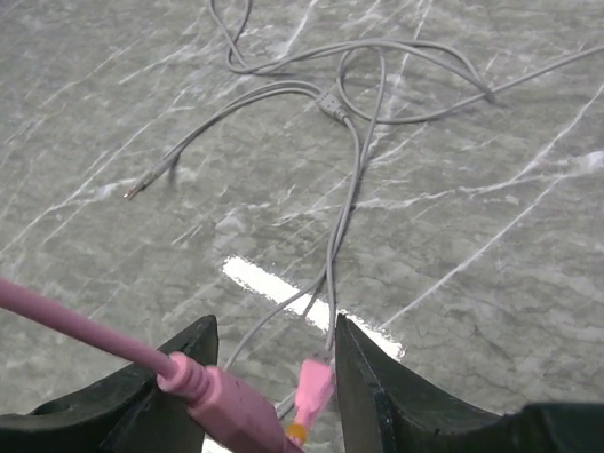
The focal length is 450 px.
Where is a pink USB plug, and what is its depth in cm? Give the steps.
Location: (316, 388)
Opposite edges: (295, 398), (327, 405)
Apparent span = sqrt((327 - 295)**2 + (405 - 398)**2) = 33 px
Real span ~ 1.9 cm
Distance = focal length * real span / apparent span = 450 * 1.9 / 33 = 25.9 cm
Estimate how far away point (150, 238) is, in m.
0.38
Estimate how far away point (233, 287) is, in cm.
33.3
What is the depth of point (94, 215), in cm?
40.5
